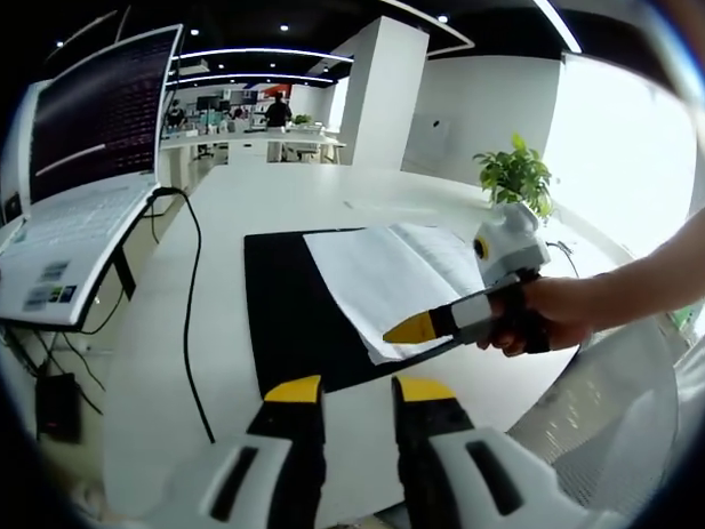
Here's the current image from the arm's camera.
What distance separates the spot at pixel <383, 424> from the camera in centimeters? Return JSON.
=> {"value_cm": 18.2}
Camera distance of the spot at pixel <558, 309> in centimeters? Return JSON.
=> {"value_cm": 15.3}
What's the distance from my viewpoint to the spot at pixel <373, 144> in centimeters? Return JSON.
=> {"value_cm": 280.5}
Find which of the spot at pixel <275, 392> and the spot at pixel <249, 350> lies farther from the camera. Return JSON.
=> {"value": "spot at pixel <249, 350>"}
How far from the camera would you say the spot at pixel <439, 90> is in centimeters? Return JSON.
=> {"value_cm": 279.2}
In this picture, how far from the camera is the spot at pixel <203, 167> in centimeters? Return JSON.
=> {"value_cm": 377.6}
